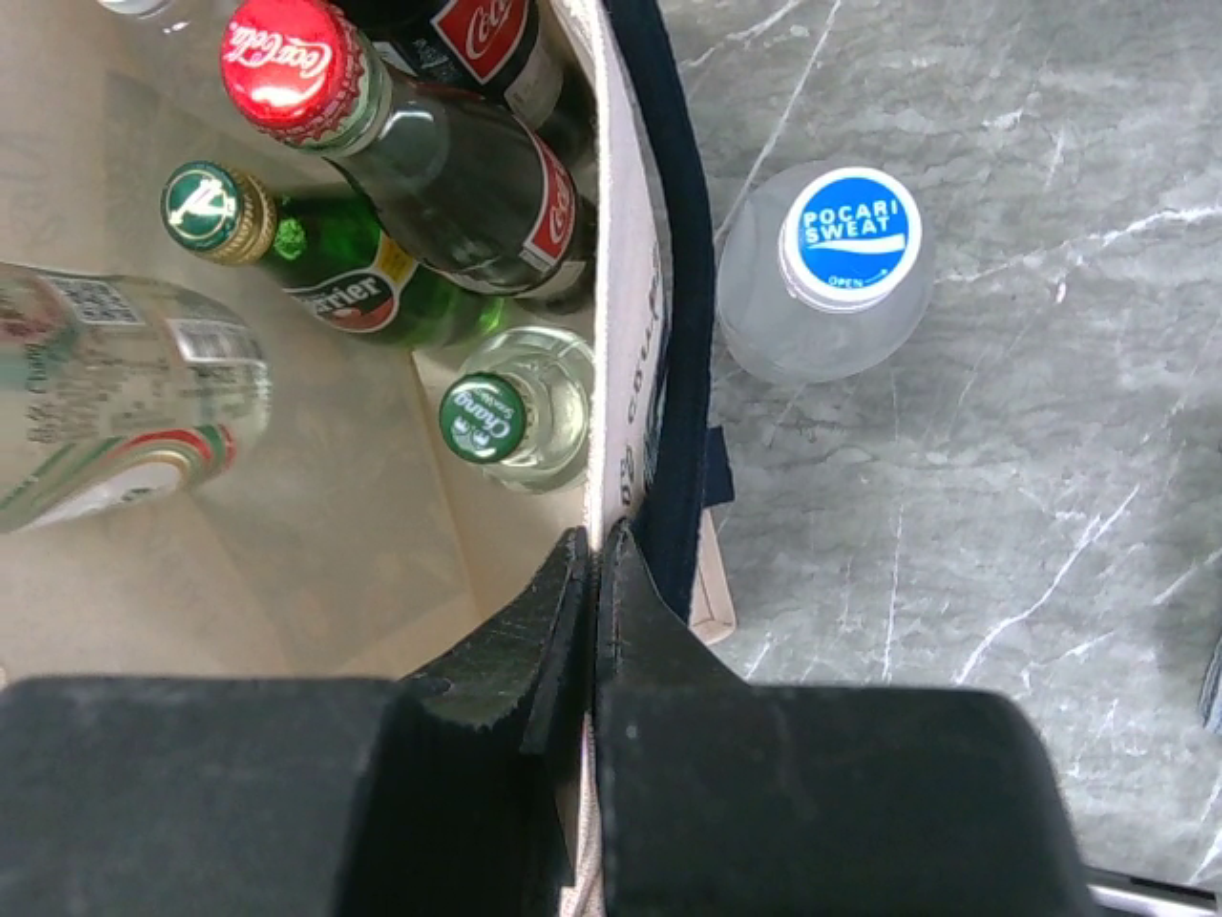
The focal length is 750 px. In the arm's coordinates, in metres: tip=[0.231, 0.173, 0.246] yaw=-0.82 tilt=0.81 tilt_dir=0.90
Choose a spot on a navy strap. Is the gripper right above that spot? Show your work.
Navy strap: pixel (669, 526)
Going straight down, the gripper lands at: (694, 453)
Offset right in the picture ≈ 0.012 m, after correcting for the viewing angle (in raw pixels, the point is left of the landing spot)
Offset up in the picture ≈ 0.001 m
Picture right, in the arm's axes = (cos(yaw), sin(yaw)) = (cos(-0.82), sin(-0.82)) = (0.682, -0.731)
Picture up, in the arm's axes = (-sin(yaw), cos(yaw)) = (0.731, 0.682)
Move = offset right * picture right + offset up * picture up = 0.012 * (0.682, -0.731) + 0.001 * (0.731, 0.682) = (0.009, -0.008) m
Goal = tip + move = (0.231, 0.173) + (0.009, -0.008) = (0.240, 0.165) m
Length of the move = sqrt(0.009^2 + (-0.008)^2) = 0.012 m
Lined up (within 0.02 m)? 0.012 < 0.02, so yes
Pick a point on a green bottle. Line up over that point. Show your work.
Green bottle: pixel (319, 239)
Going straight down, the gripper lands at: (694, 453)
Offset right in the picture ≈ -0.112 m
Offset up in the picture ≈ 0.082 m
Picture right, in the arm's axes = (cos(yaw), sin(yaw)) = (cos(-0.82), sin(-0.82)) = (0.682, -0.731)
Picture up, in the arm's axes = (-sin(yaw), cos(yaw)) = (0.731, 0.682)
Move = offset right * picture right + offset up * picture up = -0.112 * (0.682, -0.731) + 0.082 * (0.731, 0.682) = (-0.016, 0.138) m
Goal = tip + move = (0.231, 0.173) + (-0.016, 0.138) = (0.215, 0.311) m
Length of the move = sqrt((-0.016)^2 + 0.138^2) = 0.139 m
Lined up already (within 0.02 m)? 0.139 >= 0.02, so no
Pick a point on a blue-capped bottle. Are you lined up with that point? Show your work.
Blue-capped bottle: pixel (825, 276)
Going straight down, the gripper lands at: (694, 453)
Offset right in the picture ≈ 0.046 m
Offset up in the picture ≈ 0.057 m
Picture right, in the arm's axes = (cos(yaw), sin(yaw)) = (cos(-0.82), sin(-0.82)) = (0.682, -0.731)
Picture up, in the arm's axes = (-sin(yaw), cos(yaw)) = (0.731, 0.682)
Move = offset right * picture right + offset up * picture up = 0.046 * (0.682, -0.731) + 0.057 * (0.731, 0.682) = (0.073, 0.005) m
Goal = tip + move = (0.231, 0.173) + (0.073, 0.005) = (0.304, 0.178) m
Length of the move = sqrt(0.073^2 + 0.005^2) = 0.073 m
Lined up (within 0.02 m)? 0.073 >= 0.02, so no
